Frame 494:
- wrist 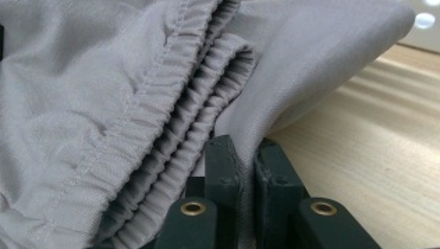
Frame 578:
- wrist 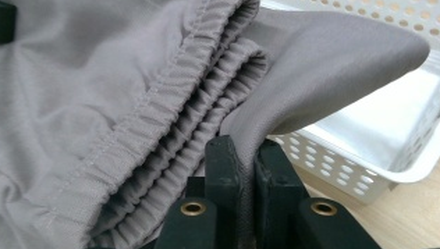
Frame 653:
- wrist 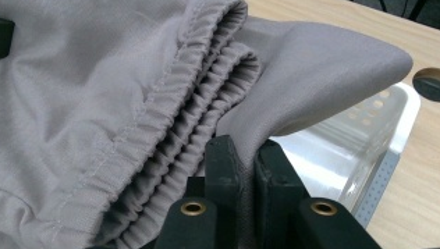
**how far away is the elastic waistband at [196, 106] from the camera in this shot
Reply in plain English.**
It's about 146 mm away.

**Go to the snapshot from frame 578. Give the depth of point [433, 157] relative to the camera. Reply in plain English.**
The camera is 190 mm from point [433, 157].

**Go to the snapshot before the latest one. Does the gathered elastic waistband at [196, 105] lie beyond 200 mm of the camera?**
no

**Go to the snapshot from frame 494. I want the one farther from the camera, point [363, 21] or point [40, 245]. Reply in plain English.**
Probably point [40, 245].

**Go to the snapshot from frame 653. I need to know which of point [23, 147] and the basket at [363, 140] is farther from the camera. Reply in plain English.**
The basket at [363, 140], it's more distant.

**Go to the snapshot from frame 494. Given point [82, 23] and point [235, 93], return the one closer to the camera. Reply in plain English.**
It looks like point [235, 93] is nearer.

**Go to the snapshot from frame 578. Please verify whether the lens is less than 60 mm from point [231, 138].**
no

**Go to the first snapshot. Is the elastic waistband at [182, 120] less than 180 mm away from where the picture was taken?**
yes

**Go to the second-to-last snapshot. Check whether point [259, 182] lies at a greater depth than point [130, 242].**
no

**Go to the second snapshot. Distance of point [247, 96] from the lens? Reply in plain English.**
I'd estimate 142 mm.

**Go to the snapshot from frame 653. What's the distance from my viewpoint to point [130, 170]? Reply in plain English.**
131 mm or so.

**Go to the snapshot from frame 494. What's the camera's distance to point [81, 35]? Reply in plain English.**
Its depth is about 178 mm.

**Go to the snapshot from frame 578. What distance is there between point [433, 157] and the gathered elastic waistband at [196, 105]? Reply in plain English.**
About 155 mm.

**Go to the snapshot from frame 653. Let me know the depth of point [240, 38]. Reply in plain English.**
It's 169 mm away.

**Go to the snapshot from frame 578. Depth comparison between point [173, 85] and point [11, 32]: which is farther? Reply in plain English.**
Point [11, 32] is further.

